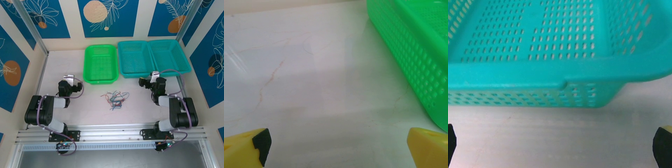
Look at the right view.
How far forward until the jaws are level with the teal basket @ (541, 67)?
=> 1.3cm
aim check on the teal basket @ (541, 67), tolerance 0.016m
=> No
